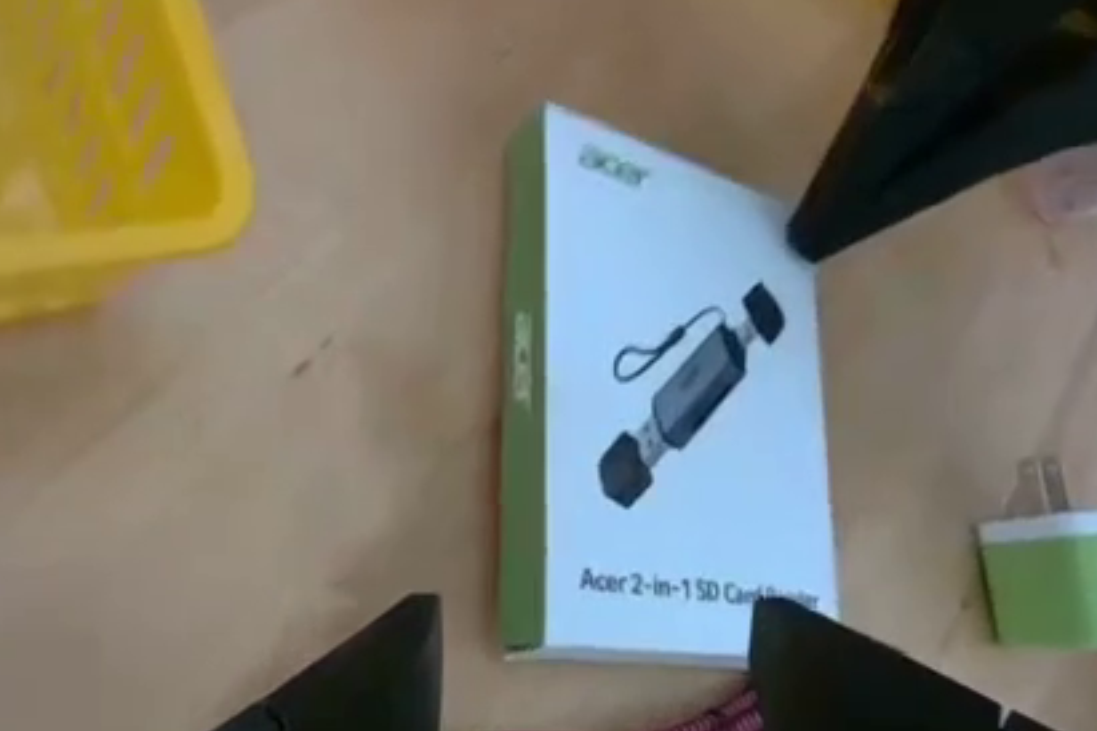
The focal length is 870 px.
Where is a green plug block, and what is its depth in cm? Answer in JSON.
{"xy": [1063, 574], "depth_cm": 24.1}
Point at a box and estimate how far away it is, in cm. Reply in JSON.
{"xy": [665, 468], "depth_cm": 18.3}
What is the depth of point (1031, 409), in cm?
29.2
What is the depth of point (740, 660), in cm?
19.3
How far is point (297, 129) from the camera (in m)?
0.172
